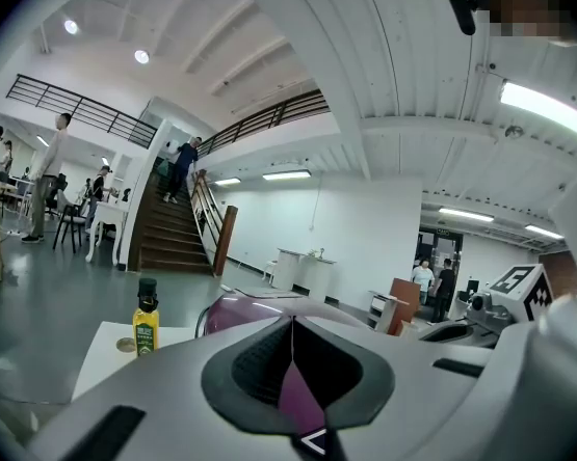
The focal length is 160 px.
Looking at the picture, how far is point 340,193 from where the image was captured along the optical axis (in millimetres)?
3045

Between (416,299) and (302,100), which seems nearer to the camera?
(416,299)

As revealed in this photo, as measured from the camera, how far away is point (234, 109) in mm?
6054

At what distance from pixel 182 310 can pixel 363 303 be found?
2641 mm

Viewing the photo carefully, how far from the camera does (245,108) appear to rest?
18.898 ft

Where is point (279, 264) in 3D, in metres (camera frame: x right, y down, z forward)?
(-0.173, 0.624, 2.852)

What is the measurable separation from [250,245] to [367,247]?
2853mm

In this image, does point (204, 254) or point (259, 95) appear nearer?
point (204, 254)

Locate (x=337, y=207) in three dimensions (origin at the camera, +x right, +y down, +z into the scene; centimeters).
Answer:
(96.5, -46.9, 302.8)

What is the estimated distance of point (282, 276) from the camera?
9.071 feet

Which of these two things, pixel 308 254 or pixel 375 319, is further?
pixel 308 254

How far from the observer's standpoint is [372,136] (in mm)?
1926

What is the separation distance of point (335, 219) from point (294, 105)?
244.5 cm

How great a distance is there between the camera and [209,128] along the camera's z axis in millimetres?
5785

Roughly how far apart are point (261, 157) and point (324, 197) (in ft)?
4.952

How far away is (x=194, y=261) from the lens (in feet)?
8.421

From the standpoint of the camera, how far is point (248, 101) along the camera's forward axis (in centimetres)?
553.1
